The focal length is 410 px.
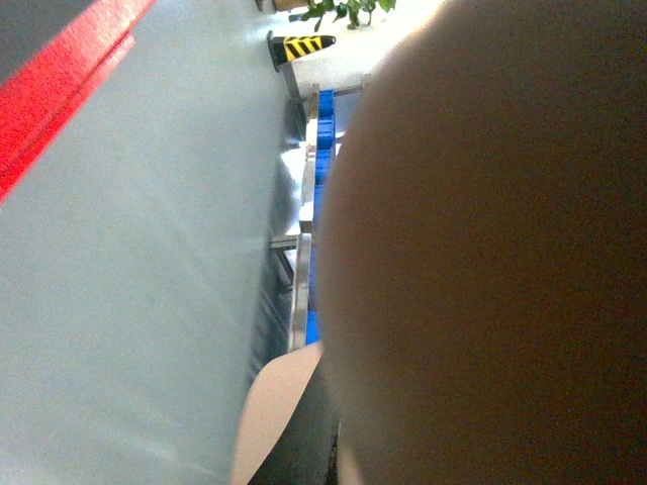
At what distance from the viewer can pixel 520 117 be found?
48 millimetres

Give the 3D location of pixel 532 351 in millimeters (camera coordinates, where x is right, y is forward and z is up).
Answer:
(23, 46, -11)

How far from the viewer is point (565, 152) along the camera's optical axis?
45mm

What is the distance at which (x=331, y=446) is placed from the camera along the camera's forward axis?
0.245 feet

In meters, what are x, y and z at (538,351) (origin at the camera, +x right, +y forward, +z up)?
(0.023, 0.046, -0.011)

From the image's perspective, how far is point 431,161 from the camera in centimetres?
5.2

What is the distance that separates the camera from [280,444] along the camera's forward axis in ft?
0.236

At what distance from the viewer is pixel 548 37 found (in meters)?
0.048

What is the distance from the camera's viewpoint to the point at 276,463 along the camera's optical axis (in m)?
0.066

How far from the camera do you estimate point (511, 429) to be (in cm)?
4.7

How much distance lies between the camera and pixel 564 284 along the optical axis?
0.146 feet

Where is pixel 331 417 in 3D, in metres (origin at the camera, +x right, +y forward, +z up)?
(0.000, 0.077, -0.032)

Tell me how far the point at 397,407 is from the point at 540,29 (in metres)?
0.051

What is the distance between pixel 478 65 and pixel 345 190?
0.024 metres

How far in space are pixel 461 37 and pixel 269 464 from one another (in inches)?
2.78

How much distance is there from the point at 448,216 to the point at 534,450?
0.028 m

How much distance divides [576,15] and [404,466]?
61mm
